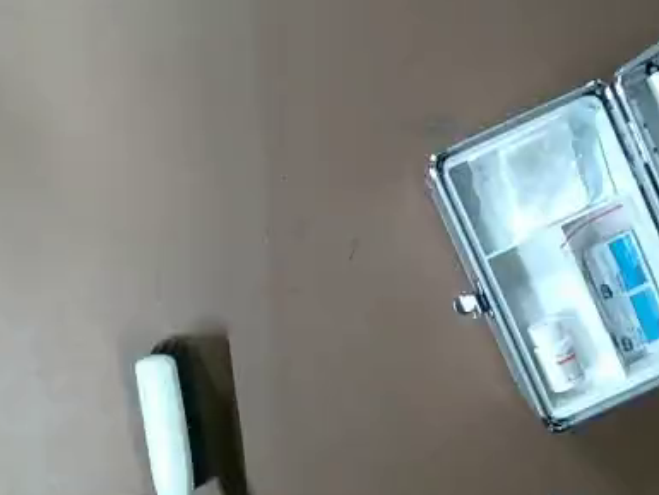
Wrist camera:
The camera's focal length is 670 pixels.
The surface at (374, 187) is at a depth of 654 mm.
From the camera's viewpoint, the farther of the surface at (529, 339) and the surface at (293, 489) is the surface at (293, 489).
The distance of the surface at (374, 187) from the surface at (230, 113) is about 159 mm.
Measured from the camera, the surface at (606, 489) is 631 mm away.
